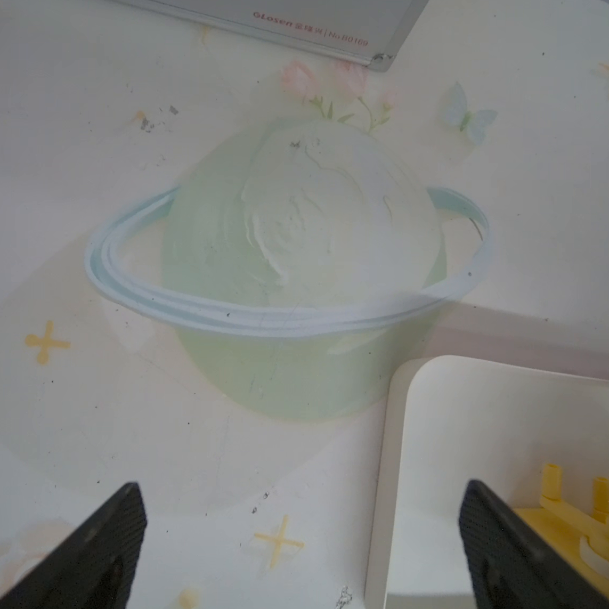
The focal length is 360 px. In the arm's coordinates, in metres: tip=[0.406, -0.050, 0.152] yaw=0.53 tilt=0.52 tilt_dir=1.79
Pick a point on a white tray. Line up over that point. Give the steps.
White tray: pixel (498, 423)
Going straight down, the gripper lands at: (270, 389)
Offset right in the picture ≈ 0.167 m
Offset up in the picture ≈ -0.030 m
Picture right, in the arm's axes = (cos(yaw), sin(yaw)) = (cos(0.53), sin(0.53)) = (0.863, 0.506)
Picture up, in the arm's axes = (-sin(yaw), cos(yaw)) = (-0.506, 0.863)
Move = offset right × picture right + offset up × picture up = 0.167 × (0.863, 0.506) + (-0.030) × (-0.506, 0.863) = (0.159, 0.059) m
New position = tip + move = (0.406, -0.050) + (0.159, 0.059) = (0.565, 0.009) m
Distance to move = √(0.159² + 0.059²) = 0.170 m
Already lined up (within 0.02 m)? 0.170 ≥ 0.02, so no
